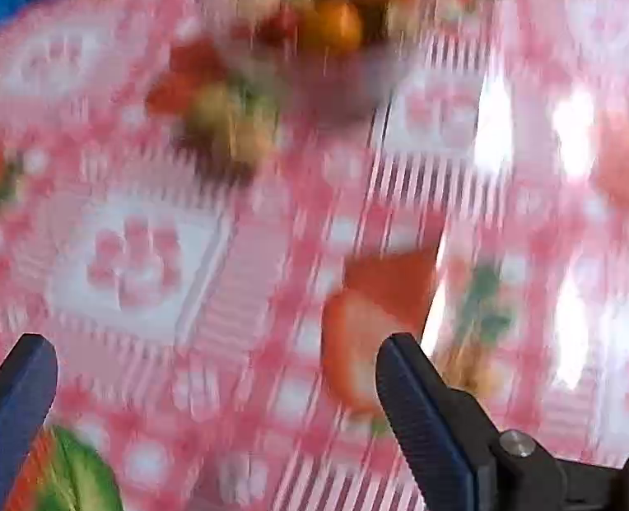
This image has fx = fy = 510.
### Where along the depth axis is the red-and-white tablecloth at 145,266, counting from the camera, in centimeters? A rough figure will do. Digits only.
22

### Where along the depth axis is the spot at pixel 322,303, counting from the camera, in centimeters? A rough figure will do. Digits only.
21

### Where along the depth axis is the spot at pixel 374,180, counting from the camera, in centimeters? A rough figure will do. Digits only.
24

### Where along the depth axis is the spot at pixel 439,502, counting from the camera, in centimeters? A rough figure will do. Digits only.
8

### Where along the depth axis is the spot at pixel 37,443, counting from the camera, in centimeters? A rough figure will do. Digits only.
18

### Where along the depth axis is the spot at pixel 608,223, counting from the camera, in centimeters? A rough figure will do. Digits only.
23

